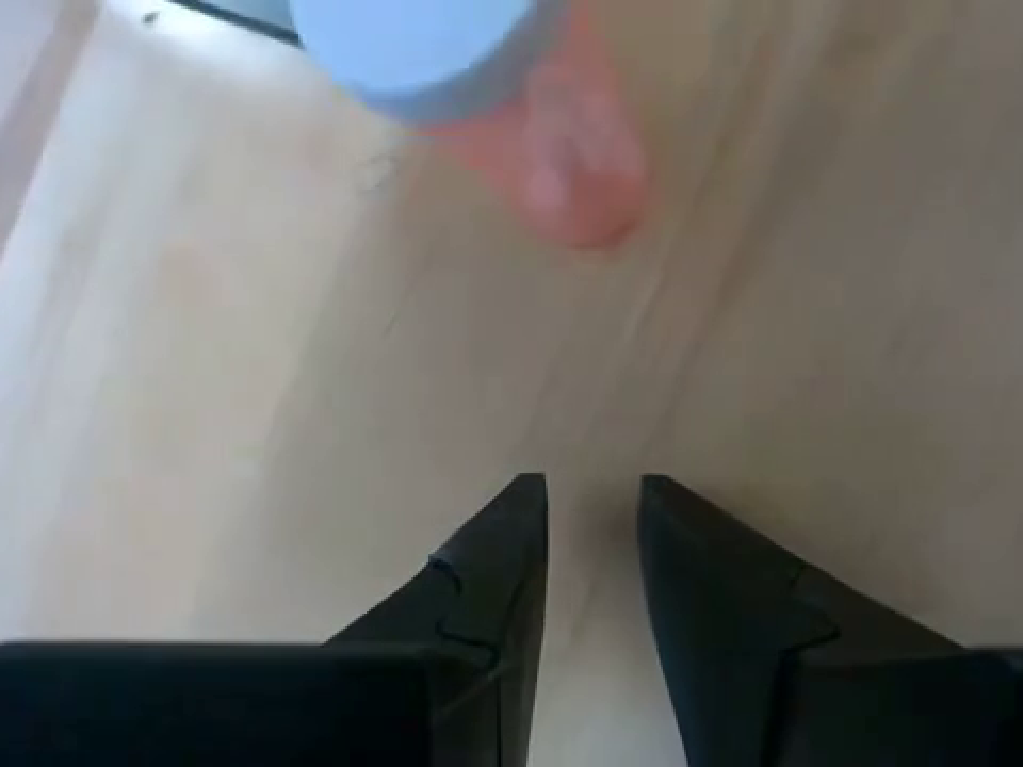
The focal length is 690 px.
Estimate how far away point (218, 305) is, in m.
0.136
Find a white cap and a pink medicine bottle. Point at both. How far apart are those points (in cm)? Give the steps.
White cap: at (431, 56), depth ≈ 5.7 cm
Pink medicine bottle: at (486, 71), depth ≈ 5.8 cm
Offset across the image ≈ 0.5 cm
Depth offset = 5.8 − 5.7 = 0.1 cm
Straight-line distance = √(offset across the image² + depth offset²) = √(0.5² + 0.1²) = 0.5 cm
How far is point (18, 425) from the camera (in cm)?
15.1
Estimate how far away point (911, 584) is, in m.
0.096
